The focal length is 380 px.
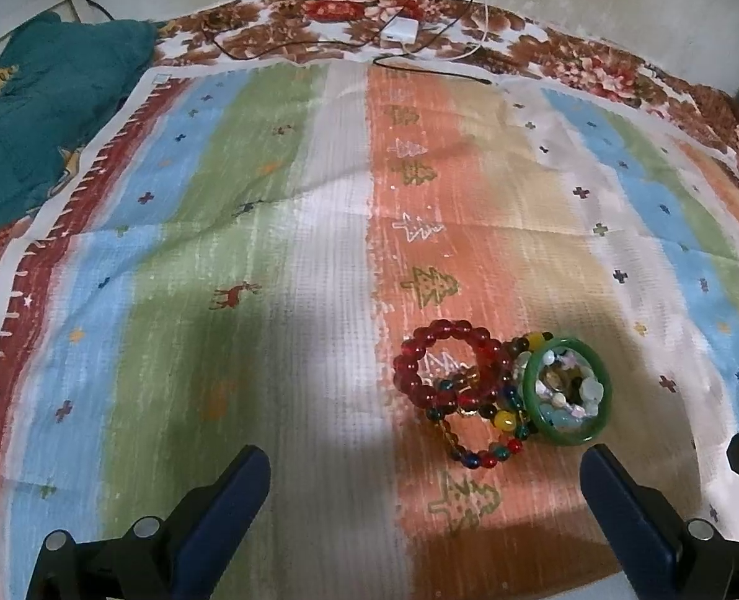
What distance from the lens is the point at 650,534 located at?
52 millimetres

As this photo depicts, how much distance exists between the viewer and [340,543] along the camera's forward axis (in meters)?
0.167

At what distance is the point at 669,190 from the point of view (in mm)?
417

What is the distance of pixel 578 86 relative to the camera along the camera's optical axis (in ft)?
2.054

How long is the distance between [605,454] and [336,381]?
0.543ft

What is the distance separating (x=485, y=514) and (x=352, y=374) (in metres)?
0.115

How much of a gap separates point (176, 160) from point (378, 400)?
0.350 meters

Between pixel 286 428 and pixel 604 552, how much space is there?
21.1cm

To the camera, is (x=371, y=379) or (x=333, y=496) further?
(x=371, y=379)

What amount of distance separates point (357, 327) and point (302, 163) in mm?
198

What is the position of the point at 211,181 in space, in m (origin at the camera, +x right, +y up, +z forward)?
(-0.159, 0.121, 0.346)

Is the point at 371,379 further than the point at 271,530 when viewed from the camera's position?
Yes

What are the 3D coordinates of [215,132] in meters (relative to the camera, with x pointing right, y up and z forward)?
(-0.190, 0.203, 0.403)

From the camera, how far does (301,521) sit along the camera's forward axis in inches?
6.80

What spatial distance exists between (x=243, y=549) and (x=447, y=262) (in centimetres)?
24.2

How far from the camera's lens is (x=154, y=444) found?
0.631 ft

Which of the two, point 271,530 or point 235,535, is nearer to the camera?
point 235,535

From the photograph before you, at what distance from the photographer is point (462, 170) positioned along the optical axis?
36.7 cm

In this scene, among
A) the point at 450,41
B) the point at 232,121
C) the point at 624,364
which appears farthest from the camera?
the point at 450,41

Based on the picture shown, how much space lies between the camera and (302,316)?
0.254 metres

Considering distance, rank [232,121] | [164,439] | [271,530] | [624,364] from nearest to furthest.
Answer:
[271,530], [164,439], [624,364], [232,121]

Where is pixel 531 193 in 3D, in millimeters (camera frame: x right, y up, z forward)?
(162, 114, 357)

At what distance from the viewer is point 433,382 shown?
9.05 inches
